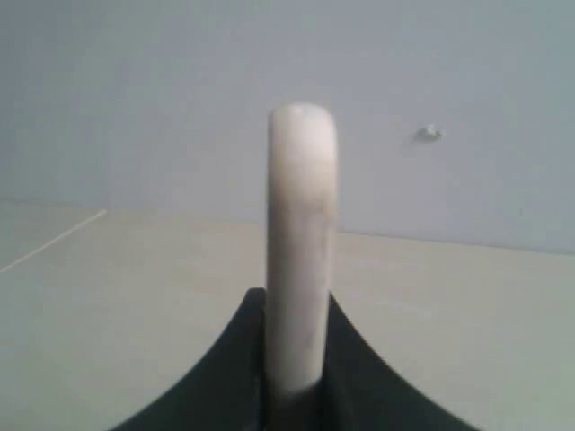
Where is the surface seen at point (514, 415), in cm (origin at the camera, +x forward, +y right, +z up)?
(29.4, 15.1, -14.3)

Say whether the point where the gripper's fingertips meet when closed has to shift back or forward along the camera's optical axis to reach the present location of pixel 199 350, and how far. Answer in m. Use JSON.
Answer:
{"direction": "forward", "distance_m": 0.279}

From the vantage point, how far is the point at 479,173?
0.450 m

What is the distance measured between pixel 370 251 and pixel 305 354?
17.11 inches

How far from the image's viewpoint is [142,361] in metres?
0.397

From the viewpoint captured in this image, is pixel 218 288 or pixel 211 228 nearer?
pixel 218 288

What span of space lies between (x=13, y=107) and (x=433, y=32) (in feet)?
2.227

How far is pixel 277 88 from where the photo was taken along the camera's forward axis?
0.512 m

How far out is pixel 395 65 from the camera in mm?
442

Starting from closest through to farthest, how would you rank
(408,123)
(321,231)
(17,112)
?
(321,231) → (408,123) → (17,112)

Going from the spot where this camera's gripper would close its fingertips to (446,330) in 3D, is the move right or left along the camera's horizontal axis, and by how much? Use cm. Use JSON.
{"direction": "right", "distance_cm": 13.6}

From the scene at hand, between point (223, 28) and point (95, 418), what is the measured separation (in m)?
0.409

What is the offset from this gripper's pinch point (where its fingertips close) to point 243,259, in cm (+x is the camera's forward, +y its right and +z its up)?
(41.2, -5.1, -4.3)

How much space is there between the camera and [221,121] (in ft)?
1.863

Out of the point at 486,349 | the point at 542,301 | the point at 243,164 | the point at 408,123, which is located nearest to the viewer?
the point at 486,349

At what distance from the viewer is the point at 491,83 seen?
0.410 m

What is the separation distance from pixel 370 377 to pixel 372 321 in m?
0.336

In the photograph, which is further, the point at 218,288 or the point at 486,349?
the point at 218,288

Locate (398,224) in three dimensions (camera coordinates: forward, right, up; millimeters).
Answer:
(514, 131, -30)

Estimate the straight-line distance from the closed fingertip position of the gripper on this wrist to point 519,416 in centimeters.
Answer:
25.7

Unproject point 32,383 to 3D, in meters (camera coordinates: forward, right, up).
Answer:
(0.393, -0.223, -0.164)

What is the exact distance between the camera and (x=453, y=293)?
0.417m

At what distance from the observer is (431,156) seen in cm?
46.4

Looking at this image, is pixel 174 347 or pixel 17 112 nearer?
pixel 174 347

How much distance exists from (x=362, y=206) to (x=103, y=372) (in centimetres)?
31.8

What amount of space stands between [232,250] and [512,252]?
31.6cm

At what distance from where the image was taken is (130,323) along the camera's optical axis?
1.481 feet
